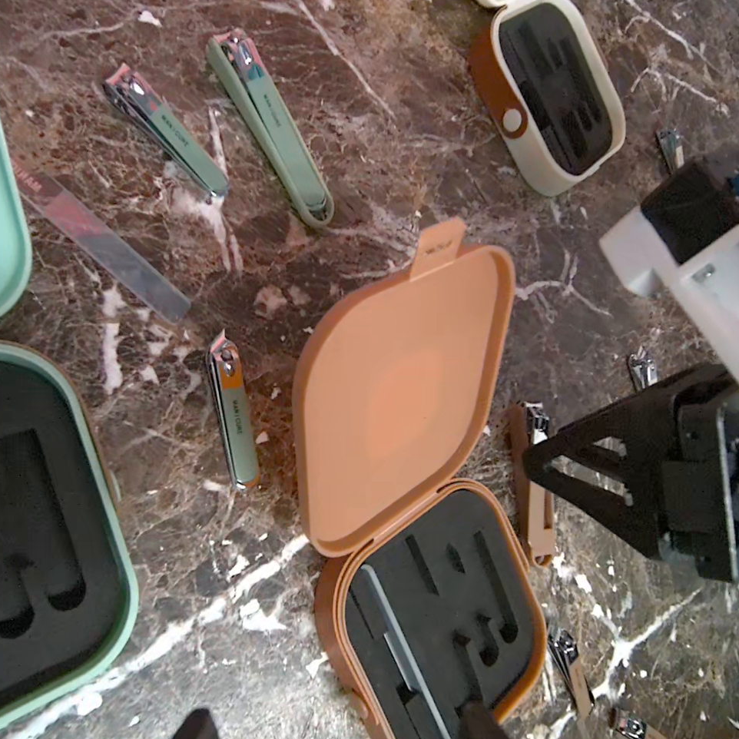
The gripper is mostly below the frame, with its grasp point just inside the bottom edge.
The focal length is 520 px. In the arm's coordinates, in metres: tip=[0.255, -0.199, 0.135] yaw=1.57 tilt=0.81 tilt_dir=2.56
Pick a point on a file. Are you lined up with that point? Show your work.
File: pixel (105, 233)
Where the gripper would land, going straight down: (175, 635)
Gap right in the picture ~ -0.035 m
Gap up in the picture ~ 0.143 m
Picture right, in the arm's axes = (cos(yaw), sin(yaw)) = (cos(1.57), sin(1.57)) = (0.001, 1.000)
Picture up, in the arm's axes = (-sin(yaw), cos(yaw)) = (-1.000, 0.001)
Move = gap right * picture right + gap up * picture up = -0.035 * (0.001, 1.000) + 0.143 * (-1.000, 0.001) = (-0.143, -0.035) m
New position = tip + move = (0.255, -0.199) + (-0.143, -0.035) = (0.112, -0.234) m
Distance to move = sqrt((-0.143)**2 + (-0.035)**2) = 0.147 m
Lined up (within 0.02 m)? 0.147 >= 0.02, so no
